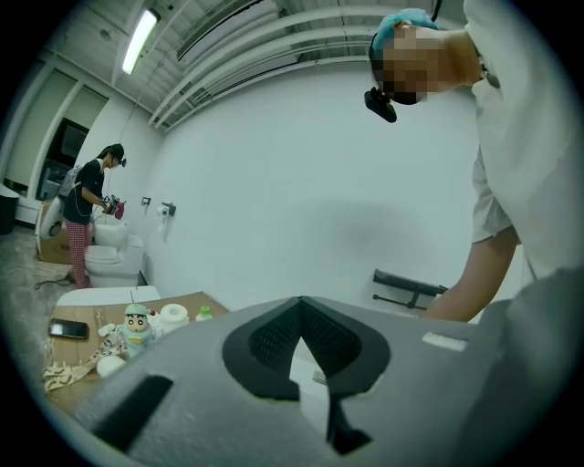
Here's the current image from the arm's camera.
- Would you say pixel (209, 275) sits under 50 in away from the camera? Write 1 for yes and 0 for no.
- 1
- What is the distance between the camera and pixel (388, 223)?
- 486 mm
